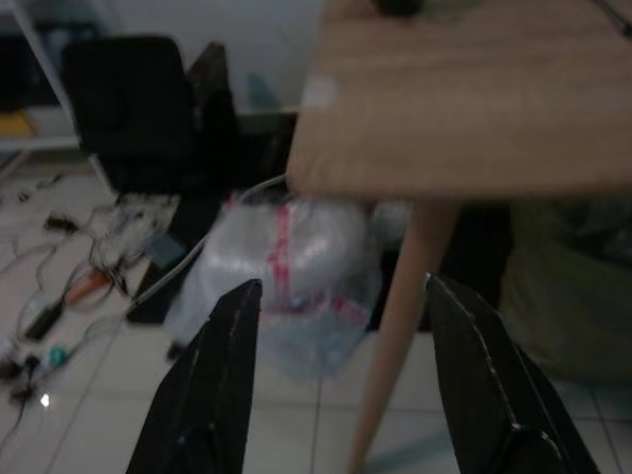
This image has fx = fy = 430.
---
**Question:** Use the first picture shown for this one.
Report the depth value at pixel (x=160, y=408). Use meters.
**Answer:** 0.072 m

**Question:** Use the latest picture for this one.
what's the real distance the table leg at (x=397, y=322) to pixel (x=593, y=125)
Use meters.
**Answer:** 0.279 m

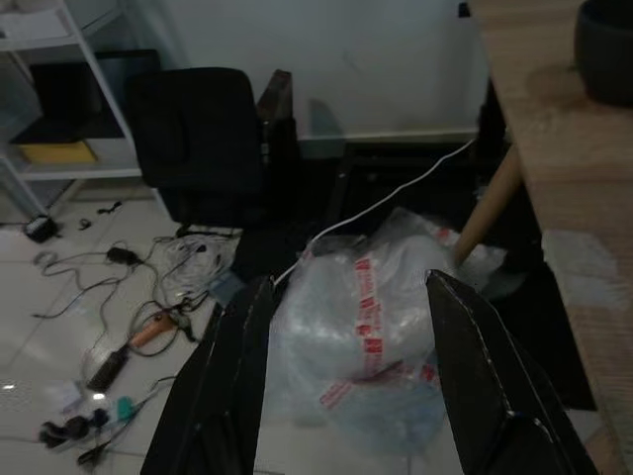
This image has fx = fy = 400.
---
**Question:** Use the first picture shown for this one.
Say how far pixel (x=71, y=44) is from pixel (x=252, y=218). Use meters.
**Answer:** 0.692 m

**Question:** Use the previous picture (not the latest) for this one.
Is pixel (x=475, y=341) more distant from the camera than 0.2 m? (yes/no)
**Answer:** no

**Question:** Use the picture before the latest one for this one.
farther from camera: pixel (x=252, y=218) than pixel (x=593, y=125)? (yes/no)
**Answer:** yes

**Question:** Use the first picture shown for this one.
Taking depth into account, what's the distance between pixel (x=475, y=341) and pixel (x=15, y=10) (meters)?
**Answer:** 1.378 m

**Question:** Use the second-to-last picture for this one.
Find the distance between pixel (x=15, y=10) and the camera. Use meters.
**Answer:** 1.059 m

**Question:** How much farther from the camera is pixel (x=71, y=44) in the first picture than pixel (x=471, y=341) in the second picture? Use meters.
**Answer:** 1.018 m

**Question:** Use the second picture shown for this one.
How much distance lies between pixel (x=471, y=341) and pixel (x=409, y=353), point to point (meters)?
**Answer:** 0.653 m

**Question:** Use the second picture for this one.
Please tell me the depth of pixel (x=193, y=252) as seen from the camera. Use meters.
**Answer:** 1.137 m

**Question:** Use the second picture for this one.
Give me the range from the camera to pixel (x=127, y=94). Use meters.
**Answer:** 1.002 m

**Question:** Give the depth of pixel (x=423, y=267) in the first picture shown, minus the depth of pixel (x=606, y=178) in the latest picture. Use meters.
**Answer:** 0.142 m

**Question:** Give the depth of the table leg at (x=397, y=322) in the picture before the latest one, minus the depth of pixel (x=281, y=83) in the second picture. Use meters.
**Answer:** -0.572 m

